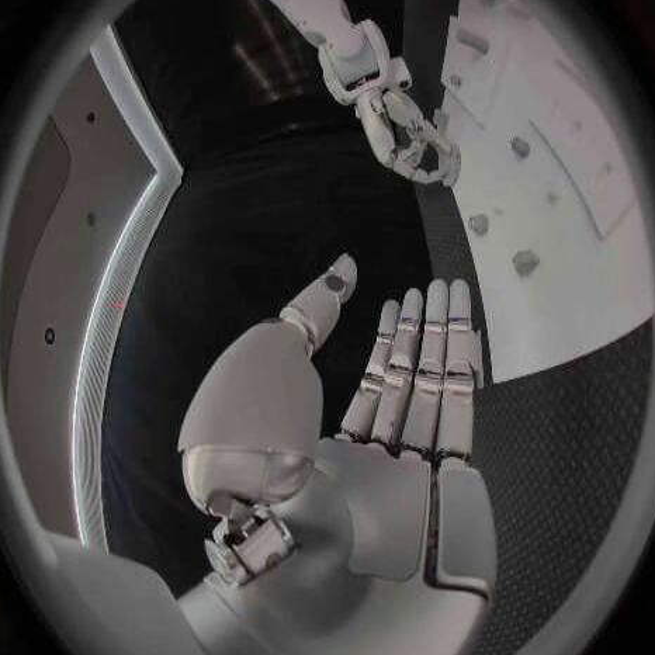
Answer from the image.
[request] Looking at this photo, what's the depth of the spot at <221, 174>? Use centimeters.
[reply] Roughly 117.6 centimeters from the viewpoint.
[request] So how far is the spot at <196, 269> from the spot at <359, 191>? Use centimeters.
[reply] Roughly 93.0 centimeters in a straight line.
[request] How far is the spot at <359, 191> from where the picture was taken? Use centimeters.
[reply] Its depth is about 90.8 centimeters.
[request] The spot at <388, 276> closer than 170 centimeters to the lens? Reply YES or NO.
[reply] YES
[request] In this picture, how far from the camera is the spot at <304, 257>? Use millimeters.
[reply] 802 millimeters from the camera.
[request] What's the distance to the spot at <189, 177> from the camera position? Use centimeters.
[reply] 127.4 centimeters.
